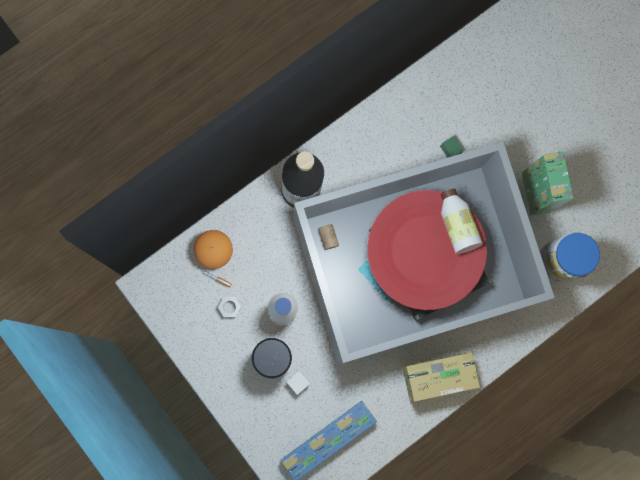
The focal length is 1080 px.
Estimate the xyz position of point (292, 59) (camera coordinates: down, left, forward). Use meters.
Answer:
(-0.516, 0.079, 3.083)

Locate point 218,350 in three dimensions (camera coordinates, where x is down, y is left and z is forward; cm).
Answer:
(21.3, 19.6, 207.7)

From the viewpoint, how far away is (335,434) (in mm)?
2032

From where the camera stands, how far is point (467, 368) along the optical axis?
6.629ft

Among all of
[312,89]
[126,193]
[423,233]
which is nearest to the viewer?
[126,193]

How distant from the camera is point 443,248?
2022 millimetres

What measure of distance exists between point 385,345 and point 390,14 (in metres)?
0.621

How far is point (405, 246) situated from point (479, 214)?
0.654 ft

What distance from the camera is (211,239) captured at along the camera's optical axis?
6.677 ft

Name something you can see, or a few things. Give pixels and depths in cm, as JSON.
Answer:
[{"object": "bottle", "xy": [301, 177], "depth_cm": 188.8}, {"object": "can", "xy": [271, 358], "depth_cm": 197.0}]

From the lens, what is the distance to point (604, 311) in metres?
3.031

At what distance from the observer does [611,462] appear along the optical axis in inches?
95.31

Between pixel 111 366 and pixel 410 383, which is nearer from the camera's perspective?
pixel 410 383

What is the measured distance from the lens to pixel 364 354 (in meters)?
1.918

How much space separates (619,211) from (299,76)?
0.699m

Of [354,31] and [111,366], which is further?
[111,366]

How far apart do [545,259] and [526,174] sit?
17.6cm

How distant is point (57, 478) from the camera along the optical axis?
2.912 meters
